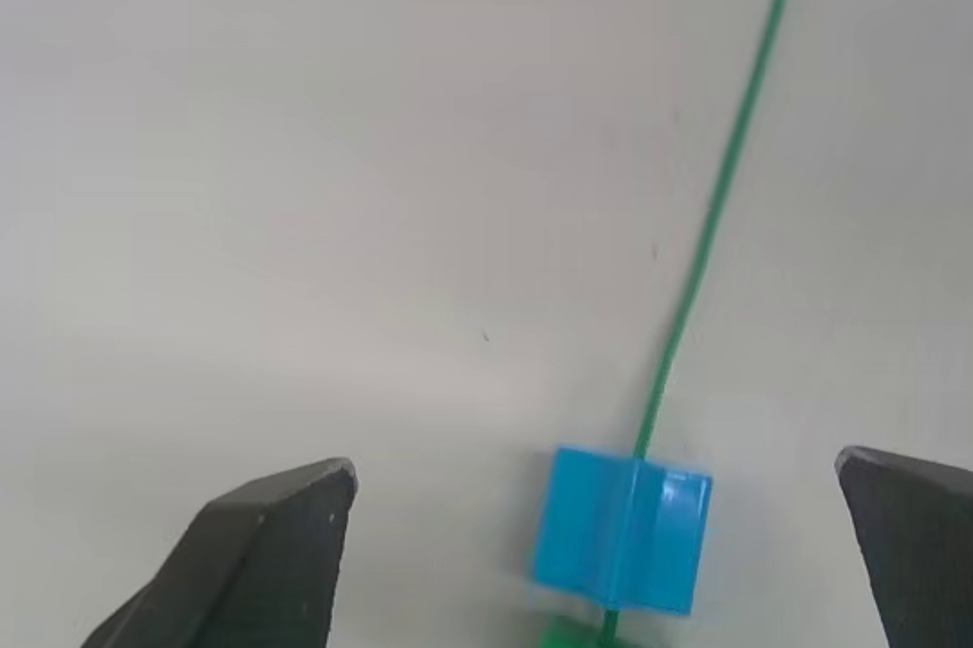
required jaw opening for the blue block: 3 cm
